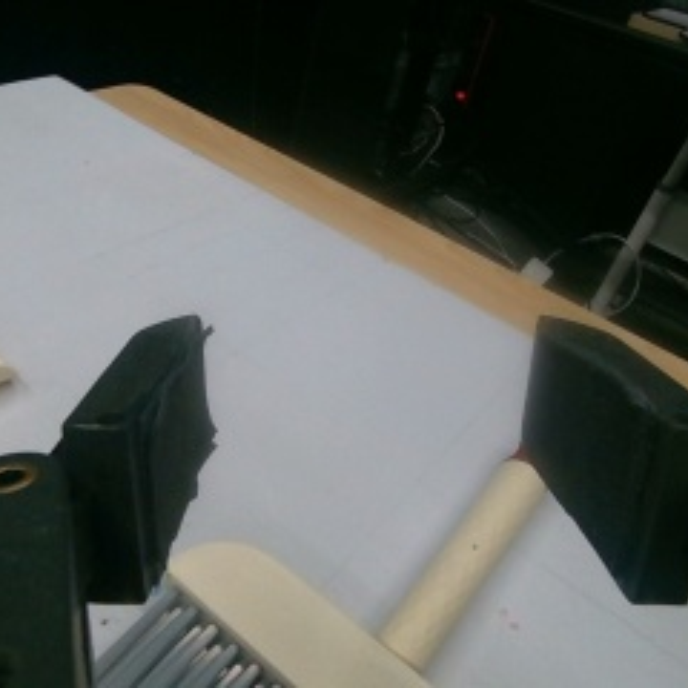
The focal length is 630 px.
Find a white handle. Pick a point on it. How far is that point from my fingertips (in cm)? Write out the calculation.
Where the fingertips would meet: at (366, 380), depth ≈ 11.2 cm
White handle: at (425, 617), depth ≈ 22.6 cm
Forward = object depth − fingertip depth = 22.6 − 11.2 = 11.4 cm
Right of the fingertips ≈ 3.1 cm
Down from the fingertips ≈ 9.3 cm
Total distance = √(forward² + right² + down²) = √(11.4² + 3.1² + 9.3²) = 15.0 cm
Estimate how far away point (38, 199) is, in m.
0.431
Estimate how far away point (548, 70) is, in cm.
163.3
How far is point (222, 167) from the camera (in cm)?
51.2
